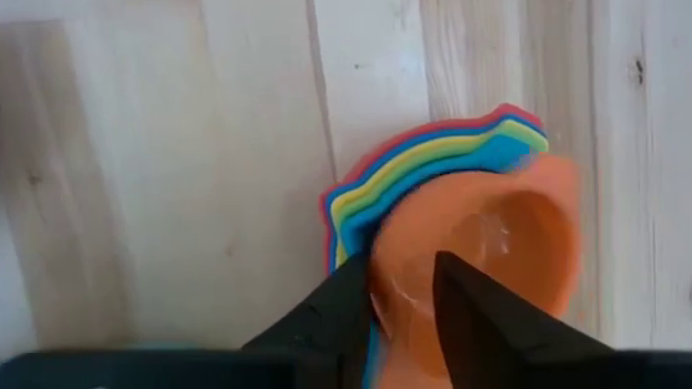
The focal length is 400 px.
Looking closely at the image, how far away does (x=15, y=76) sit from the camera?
161 millimetres

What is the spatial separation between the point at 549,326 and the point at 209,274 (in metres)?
0.146

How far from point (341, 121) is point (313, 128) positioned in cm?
1.2

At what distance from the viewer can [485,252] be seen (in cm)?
11.8

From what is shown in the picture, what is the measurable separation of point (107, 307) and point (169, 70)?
10.3 cm

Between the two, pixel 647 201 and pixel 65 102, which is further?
pixel 647 201

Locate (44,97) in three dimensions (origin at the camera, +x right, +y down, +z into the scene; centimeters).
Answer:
(-11.8, -3.8, 16.3)

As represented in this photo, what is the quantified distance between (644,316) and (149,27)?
264mm

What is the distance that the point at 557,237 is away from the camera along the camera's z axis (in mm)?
112

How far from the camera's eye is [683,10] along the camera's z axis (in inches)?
7.05

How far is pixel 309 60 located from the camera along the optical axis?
169 millimetres

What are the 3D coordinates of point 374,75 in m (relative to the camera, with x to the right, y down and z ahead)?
(0.012, -0.051, 0.172)

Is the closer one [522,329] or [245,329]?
[522,329]

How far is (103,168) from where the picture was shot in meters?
0.168

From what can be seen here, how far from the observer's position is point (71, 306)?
173 millimetres

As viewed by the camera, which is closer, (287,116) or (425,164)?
(425,164)

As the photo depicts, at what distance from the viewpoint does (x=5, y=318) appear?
0.564ft
